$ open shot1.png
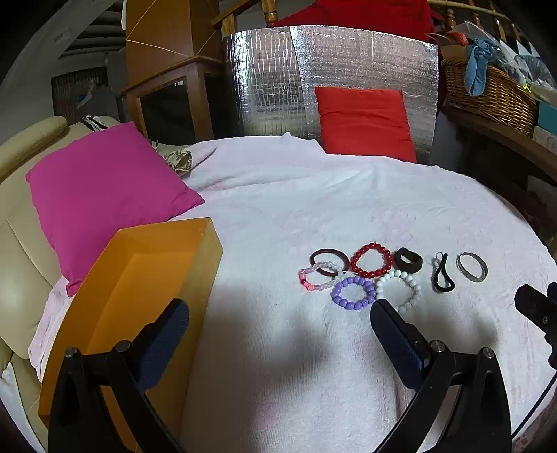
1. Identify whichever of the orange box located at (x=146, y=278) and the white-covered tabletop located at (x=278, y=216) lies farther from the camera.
the white-covered tabletop
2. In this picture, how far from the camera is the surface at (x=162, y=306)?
about 9.8 inches
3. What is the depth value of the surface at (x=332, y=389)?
about 6.3 inches
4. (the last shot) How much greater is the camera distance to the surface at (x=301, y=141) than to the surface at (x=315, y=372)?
about 17.6 inches
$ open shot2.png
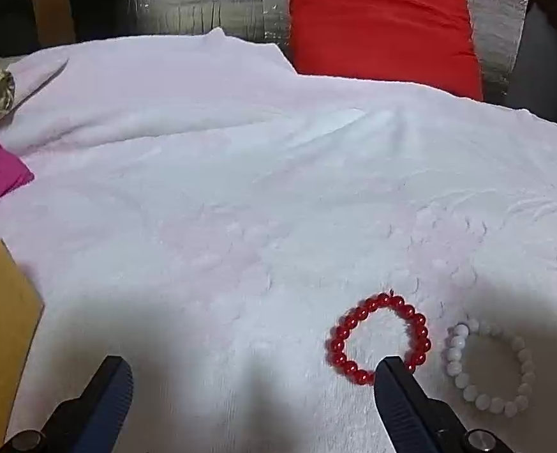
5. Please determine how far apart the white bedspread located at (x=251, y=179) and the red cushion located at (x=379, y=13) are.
about 21.6 inches
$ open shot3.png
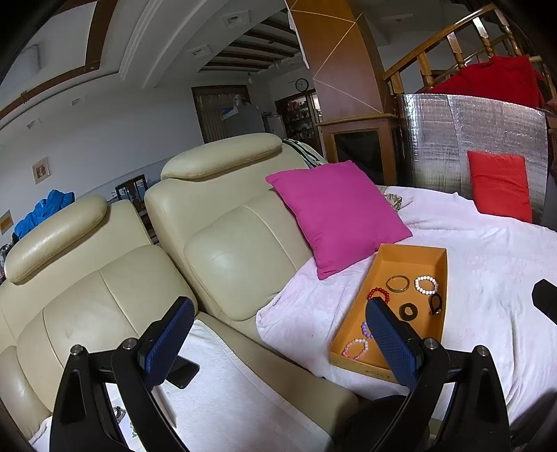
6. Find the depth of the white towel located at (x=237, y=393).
about 12.8 inches
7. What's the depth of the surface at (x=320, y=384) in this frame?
about 13.8 inches
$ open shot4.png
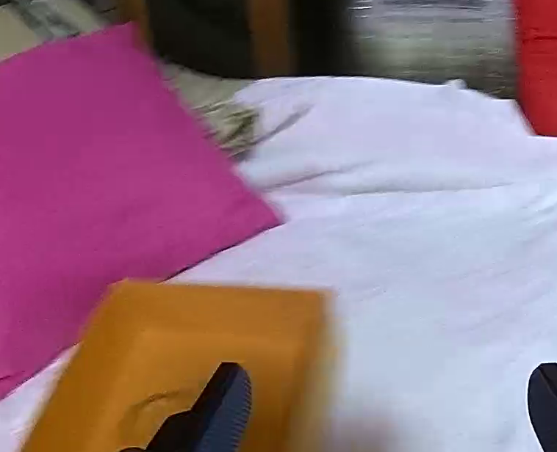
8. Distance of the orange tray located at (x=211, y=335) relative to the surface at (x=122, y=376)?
about 3.6 inches
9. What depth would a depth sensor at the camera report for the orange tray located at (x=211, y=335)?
about 15.2 inches
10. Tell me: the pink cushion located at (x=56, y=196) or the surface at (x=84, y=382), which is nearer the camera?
the surface at (x=84, y=382)
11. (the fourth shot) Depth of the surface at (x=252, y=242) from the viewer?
about 20.7 inches
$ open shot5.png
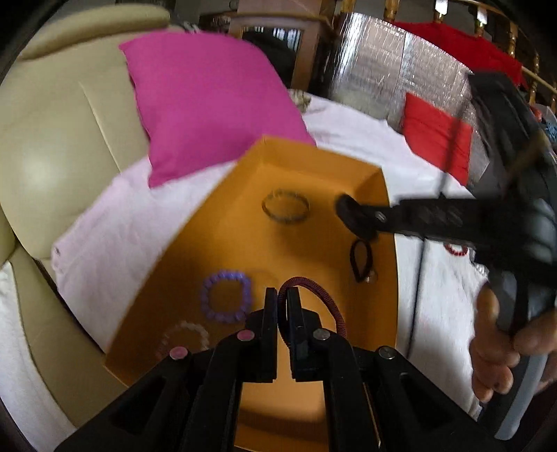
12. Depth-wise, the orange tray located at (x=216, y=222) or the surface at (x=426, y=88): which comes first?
the orange tray located at (x=216, y=222)
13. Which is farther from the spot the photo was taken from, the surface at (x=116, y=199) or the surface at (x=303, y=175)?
the surface at (x=303, y=175)
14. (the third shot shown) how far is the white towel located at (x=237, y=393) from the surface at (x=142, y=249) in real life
about 21.3 inches
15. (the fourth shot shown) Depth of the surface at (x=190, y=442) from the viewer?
about 3.5 inches
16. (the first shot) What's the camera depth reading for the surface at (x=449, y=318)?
about 7.4 inches
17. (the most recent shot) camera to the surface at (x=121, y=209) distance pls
about 10.2 inches
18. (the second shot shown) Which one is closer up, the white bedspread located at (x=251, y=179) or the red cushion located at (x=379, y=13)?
the white bedspread
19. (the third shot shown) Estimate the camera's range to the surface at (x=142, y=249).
about 24.1 inches
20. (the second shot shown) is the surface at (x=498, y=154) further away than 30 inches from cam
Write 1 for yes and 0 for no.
0
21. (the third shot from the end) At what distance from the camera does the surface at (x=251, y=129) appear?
about 161.4 inches
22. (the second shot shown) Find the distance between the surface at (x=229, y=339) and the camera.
about 8.9 inches
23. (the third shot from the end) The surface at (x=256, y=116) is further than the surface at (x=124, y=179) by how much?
about 46.7 inches
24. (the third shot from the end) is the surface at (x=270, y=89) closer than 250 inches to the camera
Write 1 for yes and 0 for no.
1
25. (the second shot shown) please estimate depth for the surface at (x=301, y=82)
about 20.8 inches
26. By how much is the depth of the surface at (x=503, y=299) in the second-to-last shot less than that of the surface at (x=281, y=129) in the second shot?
3.6 inches
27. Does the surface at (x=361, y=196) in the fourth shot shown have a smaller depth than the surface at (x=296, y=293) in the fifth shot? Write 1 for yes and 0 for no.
0
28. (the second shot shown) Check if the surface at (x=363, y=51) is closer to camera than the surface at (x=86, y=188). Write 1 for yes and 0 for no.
0
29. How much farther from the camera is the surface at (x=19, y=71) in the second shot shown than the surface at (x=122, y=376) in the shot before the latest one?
3.6 inches
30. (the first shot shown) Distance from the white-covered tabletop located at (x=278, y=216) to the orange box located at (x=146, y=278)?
about 10.2 inches
